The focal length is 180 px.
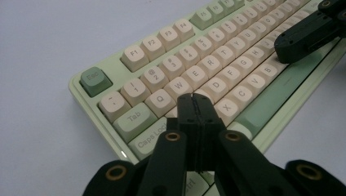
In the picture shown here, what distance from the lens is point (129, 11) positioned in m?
0.243

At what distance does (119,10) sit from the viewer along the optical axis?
0.243m

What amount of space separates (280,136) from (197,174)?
0.094 meters

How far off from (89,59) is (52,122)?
7.7 cm

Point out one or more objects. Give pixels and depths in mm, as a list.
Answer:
- keyboard (212, 61): 155 mm

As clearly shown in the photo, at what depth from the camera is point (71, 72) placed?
0.603 feet

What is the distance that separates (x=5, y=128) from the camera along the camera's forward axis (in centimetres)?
14.9

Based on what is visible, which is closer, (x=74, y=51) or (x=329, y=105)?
(x=329, y=105)

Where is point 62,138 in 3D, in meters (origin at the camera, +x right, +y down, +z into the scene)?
(-0.092, 0.033, 0.146)

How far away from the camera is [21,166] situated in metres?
0.134

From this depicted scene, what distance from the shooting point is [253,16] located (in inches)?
7.43

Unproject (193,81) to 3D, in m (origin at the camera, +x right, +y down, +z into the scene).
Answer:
(0.017, -0.014, 0.144)

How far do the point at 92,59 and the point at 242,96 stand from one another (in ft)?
0.519

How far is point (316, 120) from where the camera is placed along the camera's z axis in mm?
162

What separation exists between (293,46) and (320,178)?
0.124 meters

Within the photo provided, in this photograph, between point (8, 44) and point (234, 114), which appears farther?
point (8, 44)

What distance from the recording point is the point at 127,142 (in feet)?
0.398

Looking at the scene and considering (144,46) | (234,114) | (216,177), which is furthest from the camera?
(144,46)
